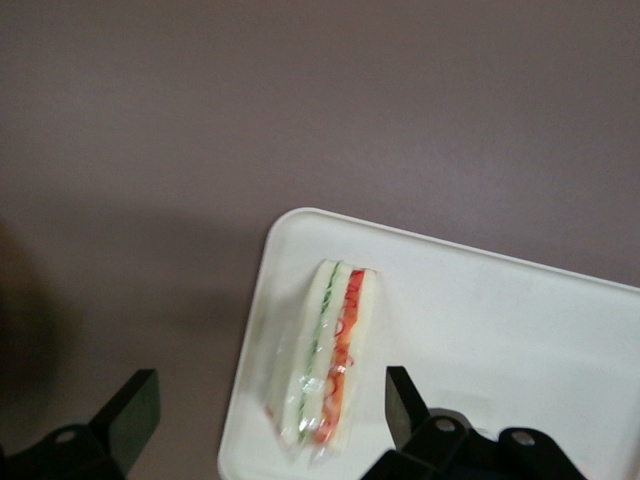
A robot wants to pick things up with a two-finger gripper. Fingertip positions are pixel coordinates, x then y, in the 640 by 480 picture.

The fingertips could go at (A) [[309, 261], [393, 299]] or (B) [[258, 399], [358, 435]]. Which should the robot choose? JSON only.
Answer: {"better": "B", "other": "slips"}

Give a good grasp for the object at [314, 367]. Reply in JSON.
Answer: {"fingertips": [[270, 357], [375, 380]]}

